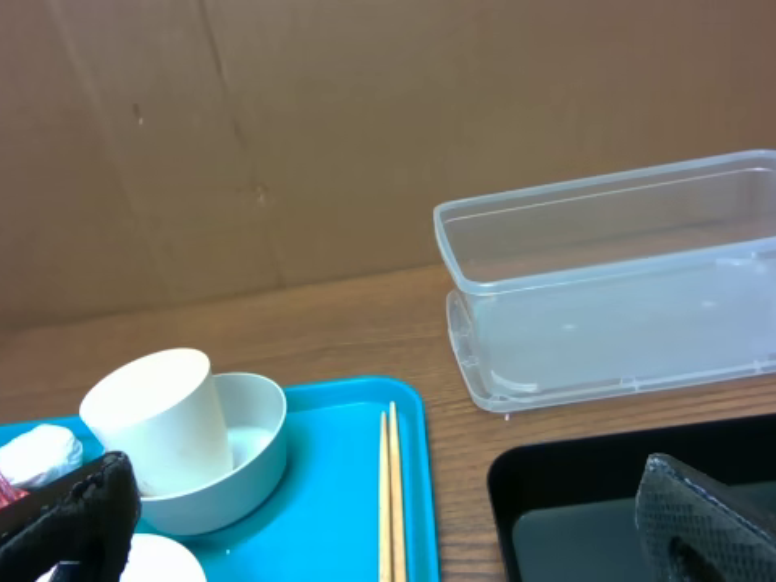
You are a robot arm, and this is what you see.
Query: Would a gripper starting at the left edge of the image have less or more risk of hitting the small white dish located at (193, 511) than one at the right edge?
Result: More
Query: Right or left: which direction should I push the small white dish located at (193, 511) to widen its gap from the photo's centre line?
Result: Left
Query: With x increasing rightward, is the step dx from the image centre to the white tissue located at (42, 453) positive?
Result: No
